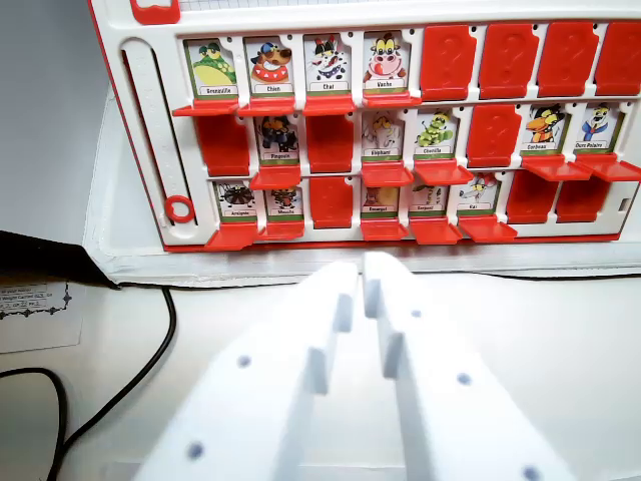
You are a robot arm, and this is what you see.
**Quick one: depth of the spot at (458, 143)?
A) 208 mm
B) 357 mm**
A

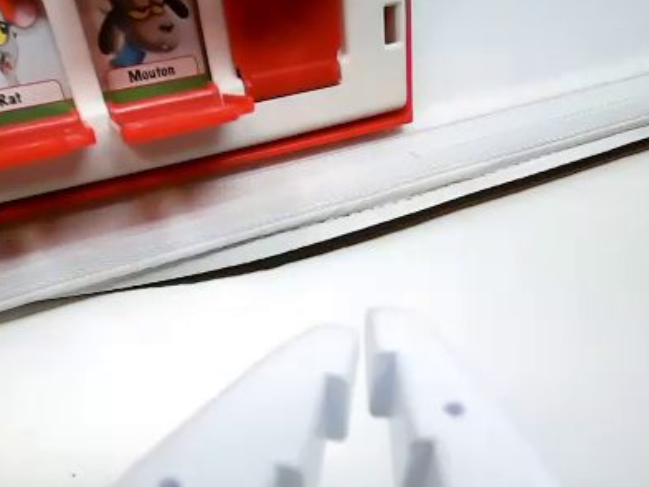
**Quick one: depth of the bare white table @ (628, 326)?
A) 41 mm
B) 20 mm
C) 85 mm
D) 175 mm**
D

